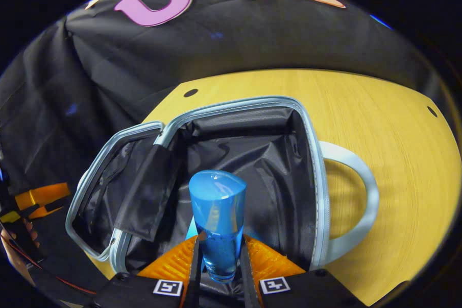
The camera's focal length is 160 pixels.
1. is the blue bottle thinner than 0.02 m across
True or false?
false
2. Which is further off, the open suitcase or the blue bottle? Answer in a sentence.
Measured from the camera, the farther of the open suitcase and the blue bottle is the open suitcase.
